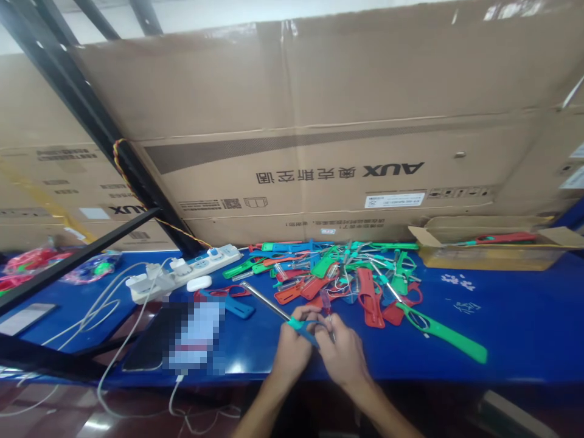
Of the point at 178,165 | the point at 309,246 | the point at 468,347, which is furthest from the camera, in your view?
the point at 309,246

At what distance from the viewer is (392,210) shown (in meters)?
0.529

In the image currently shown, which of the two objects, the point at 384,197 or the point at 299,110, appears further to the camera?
the point at 384,197

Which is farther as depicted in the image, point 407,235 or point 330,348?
point 407,235

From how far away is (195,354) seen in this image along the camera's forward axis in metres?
0.391

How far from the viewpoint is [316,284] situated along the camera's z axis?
471 millimetres

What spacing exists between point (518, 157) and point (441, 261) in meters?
0.352

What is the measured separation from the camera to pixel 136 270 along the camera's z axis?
645mm

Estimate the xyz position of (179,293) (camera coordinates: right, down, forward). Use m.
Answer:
(-0.285, 0.251, 0.504)

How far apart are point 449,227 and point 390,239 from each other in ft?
0.524

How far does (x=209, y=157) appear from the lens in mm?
448

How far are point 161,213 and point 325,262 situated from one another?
47.6cm

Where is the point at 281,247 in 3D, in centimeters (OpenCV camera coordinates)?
(-3.1, 11.4, 59.0)

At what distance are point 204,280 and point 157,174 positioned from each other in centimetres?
37.6

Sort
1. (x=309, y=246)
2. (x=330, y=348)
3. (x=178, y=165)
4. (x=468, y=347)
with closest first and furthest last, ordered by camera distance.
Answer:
(x=330, y=348) < (x=468, y=347) < (x=178, y=165) < (x=309, y=246)

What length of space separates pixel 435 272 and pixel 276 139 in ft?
1.920

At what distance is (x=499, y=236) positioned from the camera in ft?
1.703

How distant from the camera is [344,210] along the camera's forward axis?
0.531 m

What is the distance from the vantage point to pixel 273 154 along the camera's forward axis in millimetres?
430

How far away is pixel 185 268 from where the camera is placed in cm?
53.9

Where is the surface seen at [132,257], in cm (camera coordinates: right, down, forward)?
(-52.5, 17.0, 66.2)

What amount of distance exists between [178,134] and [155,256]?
1.670 feet
